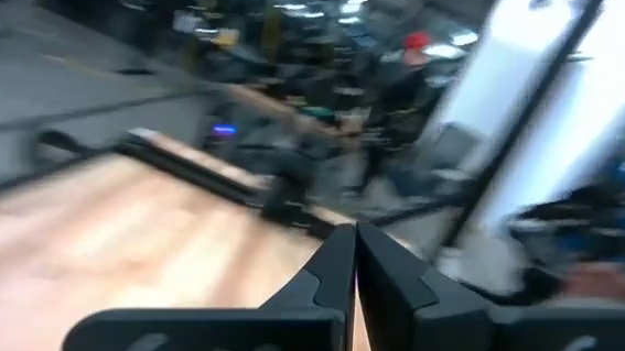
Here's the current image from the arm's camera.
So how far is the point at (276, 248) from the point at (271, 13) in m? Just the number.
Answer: 3.98
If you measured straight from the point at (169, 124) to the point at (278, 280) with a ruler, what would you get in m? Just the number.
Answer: 3.28
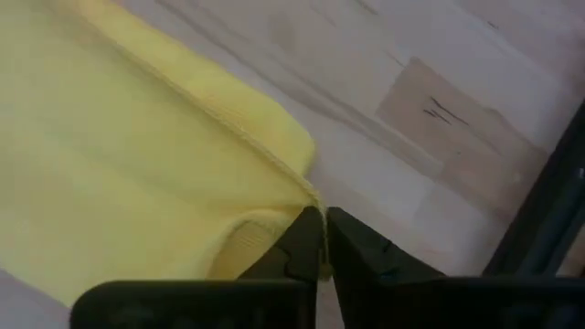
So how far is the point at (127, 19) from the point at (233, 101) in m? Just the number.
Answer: 0.07
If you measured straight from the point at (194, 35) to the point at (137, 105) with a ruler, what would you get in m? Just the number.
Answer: 0.05
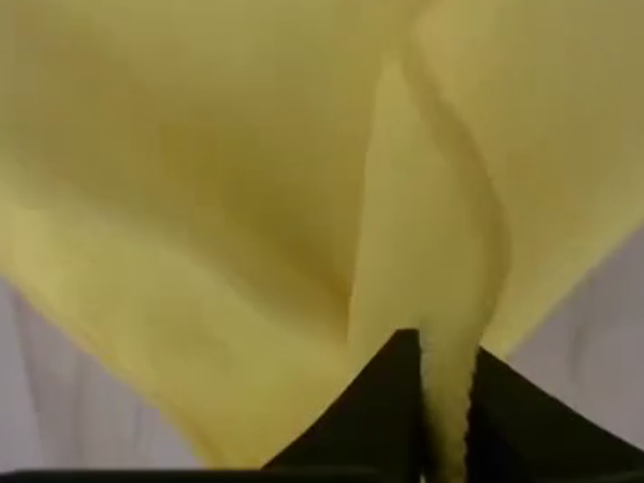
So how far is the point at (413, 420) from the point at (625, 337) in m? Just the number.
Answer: 0.09
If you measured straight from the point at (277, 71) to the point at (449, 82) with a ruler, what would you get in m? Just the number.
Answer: 0.04
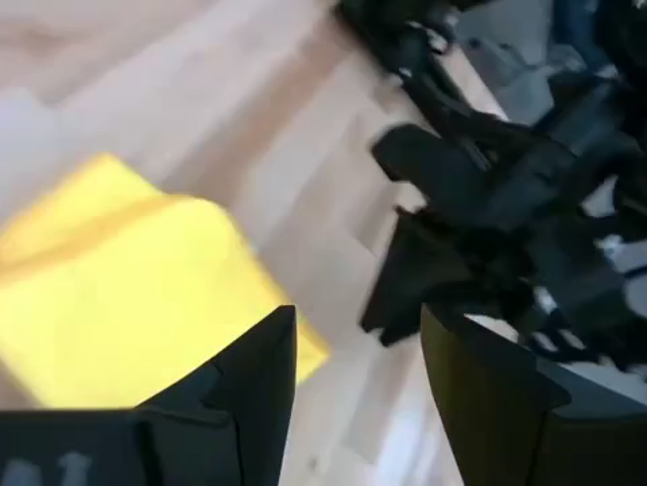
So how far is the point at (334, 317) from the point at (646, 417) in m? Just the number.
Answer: 0.30
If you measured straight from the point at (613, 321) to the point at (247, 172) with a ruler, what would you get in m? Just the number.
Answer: 0.25
